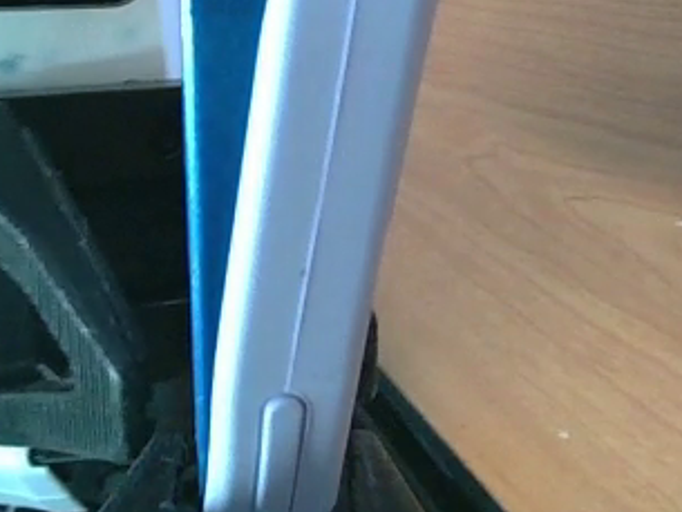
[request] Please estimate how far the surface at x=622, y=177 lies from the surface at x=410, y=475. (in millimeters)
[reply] ~168 millimeters
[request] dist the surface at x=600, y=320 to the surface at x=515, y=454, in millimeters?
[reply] ~65 millimeters
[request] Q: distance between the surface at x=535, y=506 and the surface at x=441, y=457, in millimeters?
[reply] ~64 millimeters
